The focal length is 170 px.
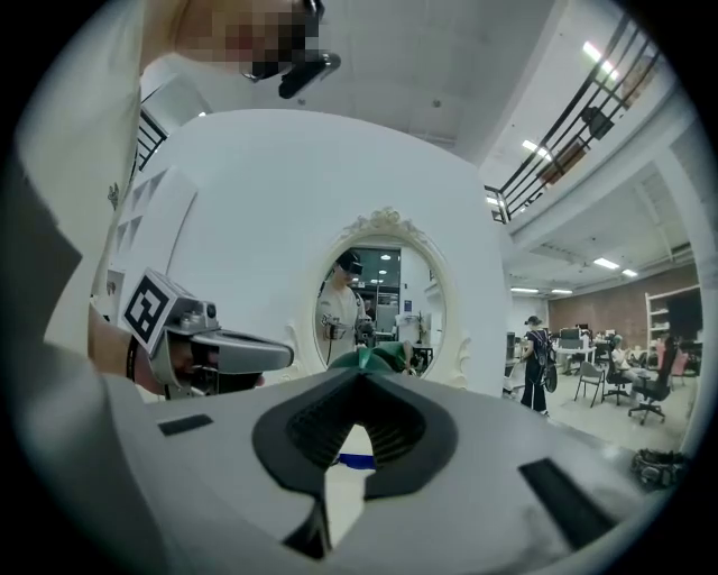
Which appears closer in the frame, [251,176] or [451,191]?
[451,191]

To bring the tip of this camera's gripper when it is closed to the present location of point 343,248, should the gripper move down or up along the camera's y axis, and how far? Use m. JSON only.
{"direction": "up", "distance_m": 0.175}

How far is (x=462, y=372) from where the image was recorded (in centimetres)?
47.0

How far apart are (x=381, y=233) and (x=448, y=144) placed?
5324 millimetres

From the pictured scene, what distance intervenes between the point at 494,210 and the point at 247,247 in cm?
387.1

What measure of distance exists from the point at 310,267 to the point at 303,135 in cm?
88.5

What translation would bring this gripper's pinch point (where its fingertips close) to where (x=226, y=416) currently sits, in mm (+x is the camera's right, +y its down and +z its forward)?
(-39, -7, -67)

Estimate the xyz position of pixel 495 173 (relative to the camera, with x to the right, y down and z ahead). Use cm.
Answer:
(353.1, -283.7, 325.1)

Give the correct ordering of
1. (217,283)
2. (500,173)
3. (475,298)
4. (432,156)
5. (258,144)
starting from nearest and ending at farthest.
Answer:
(475,298)
(217,283)
(432,156)
(258,144)
(500,173)

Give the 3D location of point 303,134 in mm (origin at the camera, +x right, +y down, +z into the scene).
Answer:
(-340, -901, 809)

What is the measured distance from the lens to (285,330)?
57.2 cm

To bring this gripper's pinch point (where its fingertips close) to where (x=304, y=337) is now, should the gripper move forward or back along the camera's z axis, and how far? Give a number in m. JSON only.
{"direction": "forward", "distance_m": 0.409}

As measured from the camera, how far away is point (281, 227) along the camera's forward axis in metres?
0.661

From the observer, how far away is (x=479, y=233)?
0.609m

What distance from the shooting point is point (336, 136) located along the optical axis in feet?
2.558

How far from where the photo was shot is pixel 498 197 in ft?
8.420

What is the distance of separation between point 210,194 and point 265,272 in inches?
28.86

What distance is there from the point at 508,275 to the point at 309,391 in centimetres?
486.2

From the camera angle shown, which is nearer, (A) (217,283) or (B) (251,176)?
(A) (217,283)

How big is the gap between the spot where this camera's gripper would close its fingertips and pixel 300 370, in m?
0.490

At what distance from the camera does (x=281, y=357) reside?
16.2 cm

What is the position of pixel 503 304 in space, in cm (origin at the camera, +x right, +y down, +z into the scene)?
(57.1, 8.9, 55.4)

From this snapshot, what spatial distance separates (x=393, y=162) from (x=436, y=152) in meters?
0.281

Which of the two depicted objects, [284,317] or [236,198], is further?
[236,198]

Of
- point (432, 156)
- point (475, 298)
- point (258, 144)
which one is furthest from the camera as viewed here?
point (258, 144)

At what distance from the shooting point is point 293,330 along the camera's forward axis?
1.713ft

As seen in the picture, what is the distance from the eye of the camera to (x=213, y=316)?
0.176m
